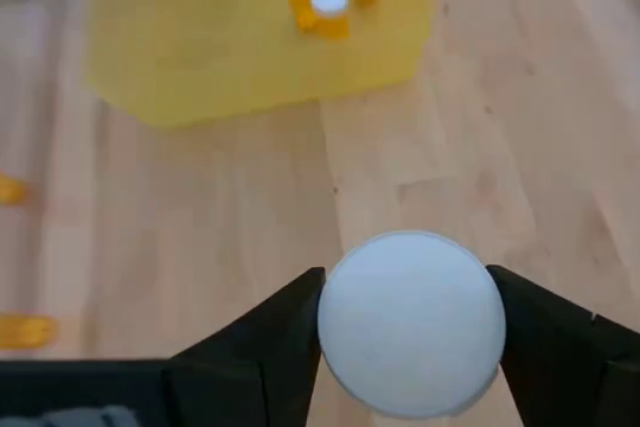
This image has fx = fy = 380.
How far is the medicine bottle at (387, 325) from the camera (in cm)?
8.7
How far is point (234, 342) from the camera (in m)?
0.064
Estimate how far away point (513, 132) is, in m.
0.302
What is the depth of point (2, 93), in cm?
36.0
